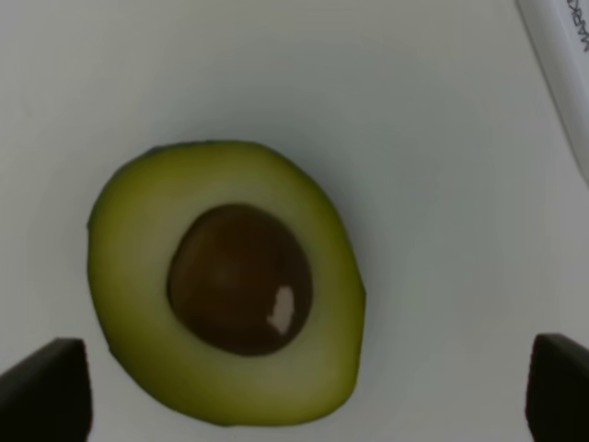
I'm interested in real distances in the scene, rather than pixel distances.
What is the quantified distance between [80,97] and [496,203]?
5.31 inches

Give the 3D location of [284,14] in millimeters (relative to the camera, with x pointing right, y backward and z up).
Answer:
(-3, -159, 60)

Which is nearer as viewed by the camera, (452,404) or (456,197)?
(456,197)

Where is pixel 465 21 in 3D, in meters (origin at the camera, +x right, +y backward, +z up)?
(0.052, -0.171, 0.062)

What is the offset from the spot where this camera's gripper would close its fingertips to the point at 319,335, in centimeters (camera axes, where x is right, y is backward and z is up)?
(0.2, -2.9, 0.1)

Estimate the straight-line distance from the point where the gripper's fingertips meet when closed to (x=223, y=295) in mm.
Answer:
28

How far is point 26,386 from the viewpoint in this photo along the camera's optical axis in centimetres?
9.2

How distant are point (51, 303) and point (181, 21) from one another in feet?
0.298

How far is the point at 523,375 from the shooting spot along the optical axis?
0.211 m

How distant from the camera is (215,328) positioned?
13.4 centimetres

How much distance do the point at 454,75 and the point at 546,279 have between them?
3.24 inches

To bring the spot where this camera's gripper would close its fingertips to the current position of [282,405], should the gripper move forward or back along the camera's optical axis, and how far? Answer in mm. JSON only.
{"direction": "forward", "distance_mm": 31}

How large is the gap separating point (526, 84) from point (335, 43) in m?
0.065

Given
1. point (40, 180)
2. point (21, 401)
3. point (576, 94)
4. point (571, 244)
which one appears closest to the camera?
point (21, 401)

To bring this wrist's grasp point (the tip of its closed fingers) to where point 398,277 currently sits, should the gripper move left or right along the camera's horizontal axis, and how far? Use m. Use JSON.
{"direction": "right", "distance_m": 0.031}

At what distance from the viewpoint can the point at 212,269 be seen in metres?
0.129

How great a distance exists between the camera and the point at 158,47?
0.506 ft

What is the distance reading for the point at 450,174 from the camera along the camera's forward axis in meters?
0.183

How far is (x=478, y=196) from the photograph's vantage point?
0.614 feet

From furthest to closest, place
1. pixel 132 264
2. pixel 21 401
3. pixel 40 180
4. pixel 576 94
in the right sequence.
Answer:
pixel 576 94
pixel 40 180
pixel 132 264
pixel 21 401

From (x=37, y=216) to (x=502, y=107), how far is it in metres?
0.147

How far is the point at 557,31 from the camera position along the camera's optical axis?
0.564 feet

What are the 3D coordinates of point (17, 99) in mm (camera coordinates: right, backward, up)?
(-74, -150, 34)

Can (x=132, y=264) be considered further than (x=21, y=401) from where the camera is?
Yes

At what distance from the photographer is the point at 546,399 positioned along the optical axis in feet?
0.374

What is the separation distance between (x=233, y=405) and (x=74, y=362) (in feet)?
0.171
